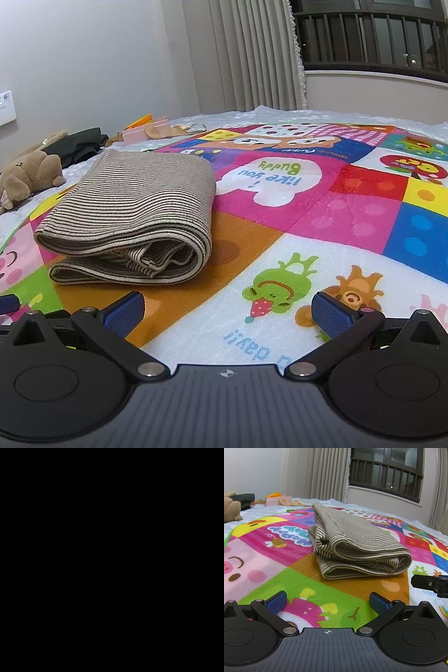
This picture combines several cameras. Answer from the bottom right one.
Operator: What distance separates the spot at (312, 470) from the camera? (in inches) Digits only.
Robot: 71.4
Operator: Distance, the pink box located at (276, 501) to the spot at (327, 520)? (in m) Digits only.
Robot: 0.803
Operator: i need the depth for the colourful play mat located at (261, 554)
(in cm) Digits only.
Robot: 21.4
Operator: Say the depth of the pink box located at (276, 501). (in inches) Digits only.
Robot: 31.0
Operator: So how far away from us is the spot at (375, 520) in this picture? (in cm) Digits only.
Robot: 59.3
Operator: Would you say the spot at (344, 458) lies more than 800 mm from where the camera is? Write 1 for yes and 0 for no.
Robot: 1
